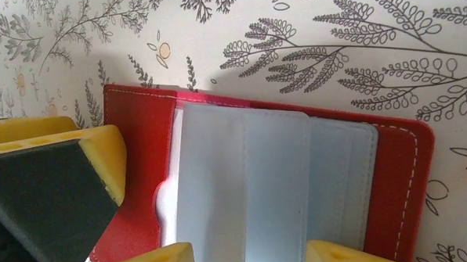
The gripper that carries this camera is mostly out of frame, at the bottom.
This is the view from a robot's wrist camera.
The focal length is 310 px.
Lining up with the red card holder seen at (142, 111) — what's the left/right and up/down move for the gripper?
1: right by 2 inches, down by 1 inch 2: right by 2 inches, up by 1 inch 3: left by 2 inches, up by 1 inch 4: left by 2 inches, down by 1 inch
3
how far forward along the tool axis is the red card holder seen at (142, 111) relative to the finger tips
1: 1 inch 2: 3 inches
2
